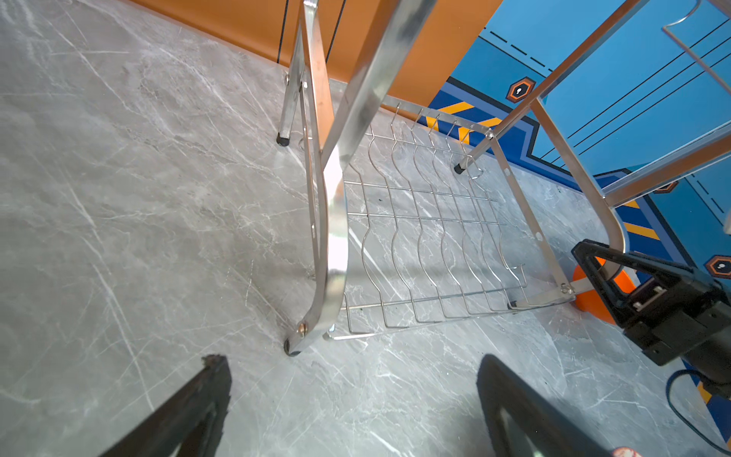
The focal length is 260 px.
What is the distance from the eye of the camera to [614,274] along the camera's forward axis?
26.3cm

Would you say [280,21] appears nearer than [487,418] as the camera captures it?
No

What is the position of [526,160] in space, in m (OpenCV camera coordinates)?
(0.402, -0.141, 0.604)

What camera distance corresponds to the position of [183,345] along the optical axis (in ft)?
0.66

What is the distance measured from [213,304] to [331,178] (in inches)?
6.49

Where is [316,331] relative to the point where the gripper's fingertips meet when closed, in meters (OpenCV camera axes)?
(-0.022, 0.008, 0.056)

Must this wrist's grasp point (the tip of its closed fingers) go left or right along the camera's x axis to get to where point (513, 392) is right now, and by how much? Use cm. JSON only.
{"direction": "right", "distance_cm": 4.8}

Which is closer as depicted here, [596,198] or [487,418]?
[487,418]

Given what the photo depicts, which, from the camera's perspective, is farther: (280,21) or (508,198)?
(508,198)

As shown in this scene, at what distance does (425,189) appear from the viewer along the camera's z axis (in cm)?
40.4

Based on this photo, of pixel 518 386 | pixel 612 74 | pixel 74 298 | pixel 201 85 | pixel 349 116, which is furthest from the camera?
pixel 612 74

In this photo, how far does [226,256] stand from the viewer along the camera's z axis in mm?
242

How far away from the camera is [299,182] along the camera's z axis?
1.024ft

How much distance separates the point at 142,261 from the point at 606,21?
1.656ft

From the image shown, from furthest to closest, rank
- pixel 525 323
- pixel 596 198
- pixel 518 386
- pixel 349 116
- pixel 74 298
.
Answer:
pixel 525 323 > pixel 596 198 > pixel 74 298 > pixel 349 116 > pixel 518 386

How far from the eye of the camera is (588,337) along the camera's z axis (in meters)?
0.40

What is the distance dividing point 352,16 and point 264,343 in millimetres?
415

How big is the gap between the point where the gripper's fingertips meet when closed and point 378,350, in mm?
181

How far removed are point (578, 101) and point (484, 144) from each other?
0.823 ft

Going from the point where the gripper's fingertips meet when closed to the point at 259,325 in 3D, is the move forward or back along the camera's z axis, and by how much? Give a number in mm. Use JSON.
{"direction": "forward", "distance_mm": 133}

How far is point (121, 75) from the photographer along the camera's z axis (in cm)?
27.9

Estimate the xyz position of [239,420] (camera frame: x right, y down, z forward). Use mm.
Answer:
(-88, 139, 194)

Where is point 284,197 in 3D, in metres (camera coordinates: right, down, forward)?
(-0.083, -0.028, 0.294)

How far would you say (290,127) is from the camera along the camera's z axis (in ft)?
1.03

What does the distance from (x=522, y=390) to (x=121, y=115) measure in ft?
1.22

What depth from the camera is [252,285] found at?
23.9cm

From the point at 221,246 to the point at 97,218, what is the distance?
0.10m
